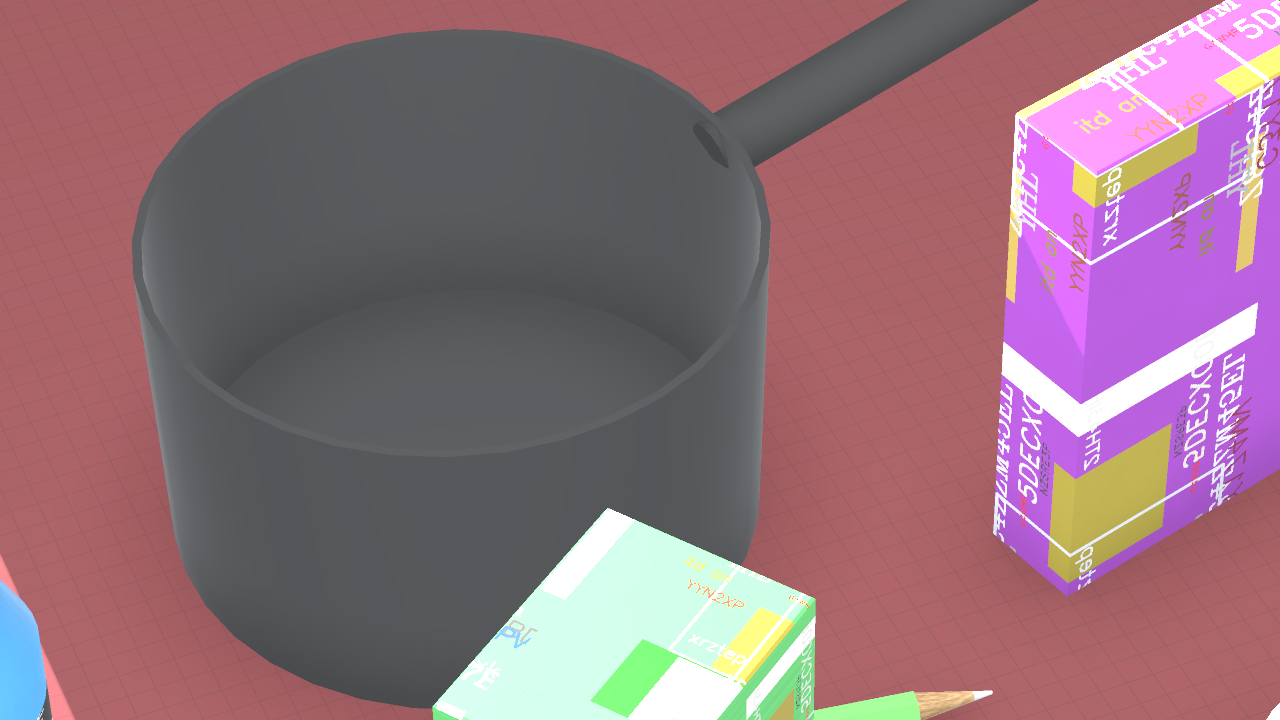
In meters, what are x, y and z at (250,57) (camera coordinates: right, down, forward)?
(-0.143, -0.111, 1.679)

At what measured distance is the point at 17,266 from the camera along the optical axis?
1598mm

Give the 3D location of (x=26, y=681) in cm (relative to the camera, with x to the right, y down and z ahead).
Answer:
(-17.1, 9.0, 128.0)

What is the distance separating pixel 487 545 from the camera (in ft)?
4.567

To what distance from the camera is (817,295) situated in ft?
5.188

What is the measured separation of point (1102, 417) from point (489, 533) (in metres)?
0.197

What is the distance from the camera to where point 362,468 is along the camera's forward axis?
4.499ft

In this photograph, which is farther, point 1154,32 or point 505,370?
point 1154,32

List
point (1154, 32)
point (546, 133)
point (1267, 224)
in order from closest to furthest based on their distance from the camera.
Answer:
1. point (1267, 224)
2. point (546, 133)
3. point (1154, 32)

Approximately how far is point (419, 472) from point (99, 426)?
0.679ft

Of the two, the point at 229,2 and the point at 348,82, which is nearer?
the point at 348,82

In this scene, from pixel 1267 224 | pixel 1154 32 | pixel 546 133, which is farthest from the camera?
pixel 1154 32

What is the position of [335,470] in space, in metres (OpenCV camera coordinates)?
(-0.091, 0.033, 1.375)

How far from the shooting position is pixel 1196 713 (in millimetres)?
1439

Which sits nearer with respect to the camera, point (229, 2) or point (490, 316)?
point (490, 316)

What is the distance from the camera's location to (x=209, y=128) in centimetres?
147.8

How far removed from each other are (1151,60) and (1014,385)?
0.119 meters

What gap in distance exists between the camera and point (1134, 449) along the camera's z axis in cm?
145.1

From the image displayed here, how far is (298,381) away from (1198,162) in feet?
1.101

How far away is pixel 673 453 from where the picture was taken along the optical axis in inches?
55.22

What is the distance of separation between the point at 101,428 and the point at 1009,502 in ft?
1.006

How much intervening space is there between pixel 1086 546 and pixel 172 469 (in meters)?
0.292

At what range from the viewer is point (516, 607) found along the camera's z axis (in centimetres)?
141.3
